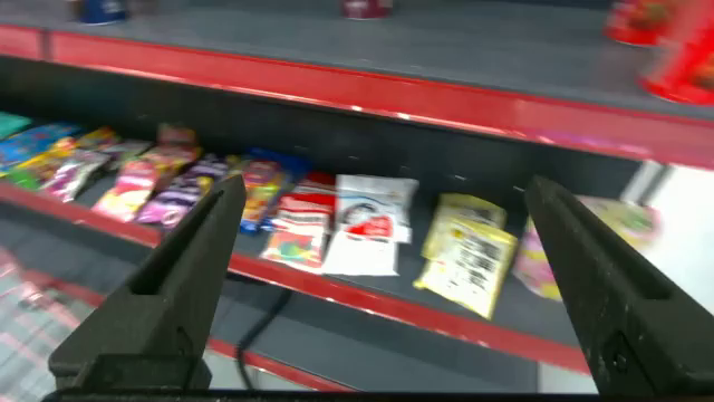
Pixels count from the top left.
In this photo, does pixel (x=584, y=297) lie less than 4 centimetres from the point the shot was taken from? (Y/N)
N

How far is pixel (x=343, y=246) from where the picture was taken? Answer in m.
0.707 metres

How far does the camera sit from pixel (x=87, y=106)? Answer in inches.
41.2 inches

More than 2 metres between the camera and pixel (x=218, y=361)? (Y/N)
N

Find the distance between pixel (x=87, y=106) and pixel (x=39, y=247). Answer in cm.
59.4 centimetres

